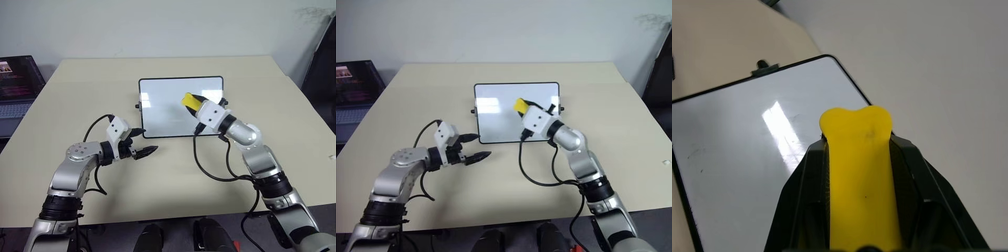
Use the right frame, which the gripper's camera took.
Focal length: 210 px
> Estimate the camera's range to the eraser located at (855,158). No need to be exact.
I'd say 9cm.
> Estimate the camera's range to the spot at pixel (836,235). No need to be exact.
I'd say 8cm.
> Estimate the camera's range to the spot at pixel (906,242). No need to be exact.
I'd say 7cm.
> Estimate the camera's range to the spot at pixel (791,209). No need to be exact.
I'd say 6cm.
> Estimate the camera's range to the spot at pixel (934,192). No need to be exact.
I'd say 6cm.
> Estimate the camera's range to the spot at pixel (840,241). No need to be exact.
I'd say 8cm.
